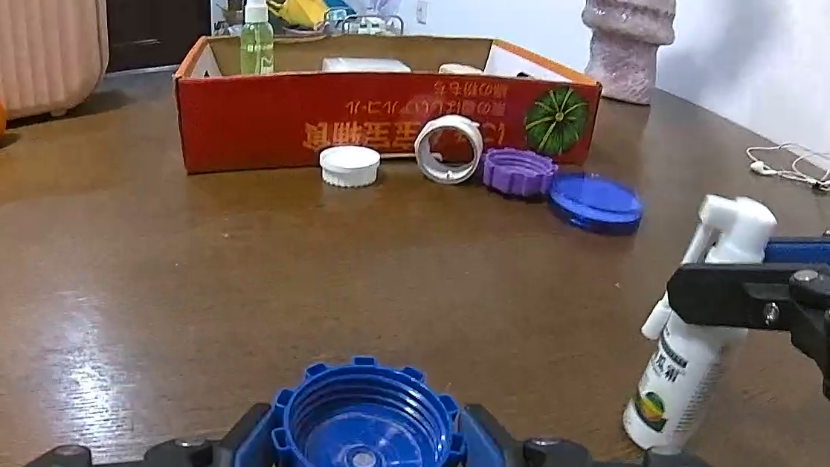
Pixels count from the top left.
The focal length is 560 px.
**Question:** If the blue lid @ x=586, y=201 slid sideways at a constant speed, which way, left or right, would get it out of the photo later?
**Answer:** left

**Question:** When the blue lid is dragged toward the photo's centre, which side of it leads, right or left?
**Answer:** left

